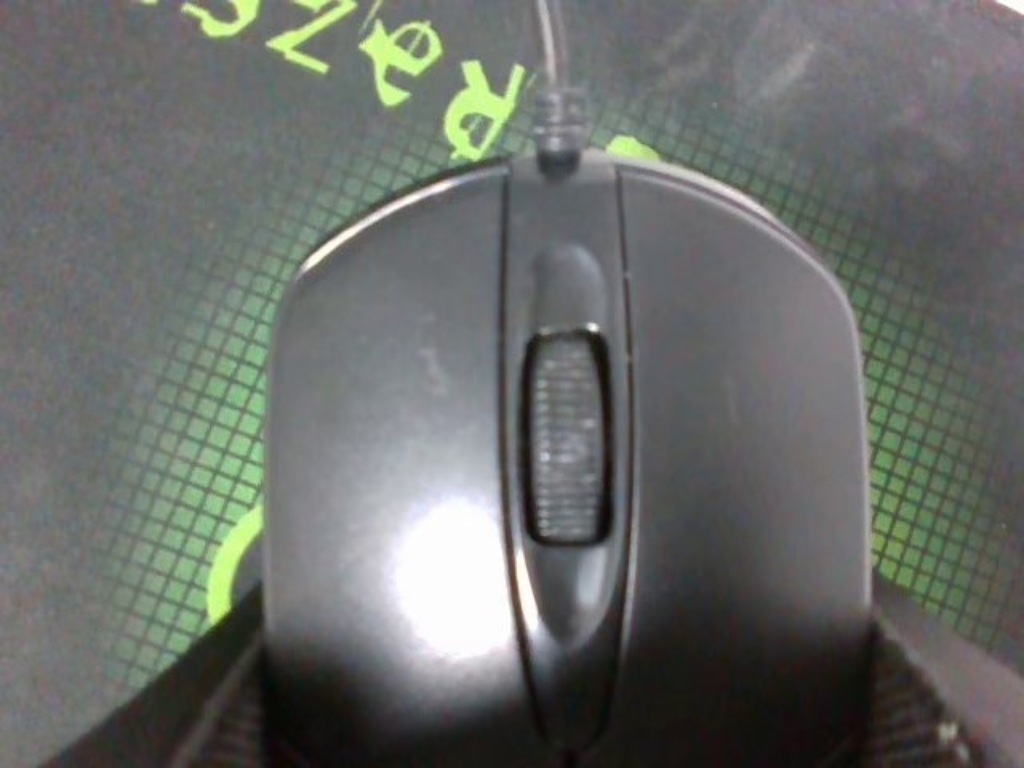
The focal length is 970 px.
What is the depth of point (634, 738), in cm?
7.8
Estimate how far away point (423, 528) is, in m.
0.080
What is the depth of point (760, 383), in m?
0.084
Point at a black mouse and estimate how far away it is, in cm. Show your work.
Position in the image: (560, 482)
Edge pixels: (266, 460), (866, 460)
Size in pixels = 866 − 266 = 600 px
True size ≈ 5.3 cm
Depth = focal length × true size ÷ size in pixels = 970 × 5.3 ÷ 600 = 8.6 cm
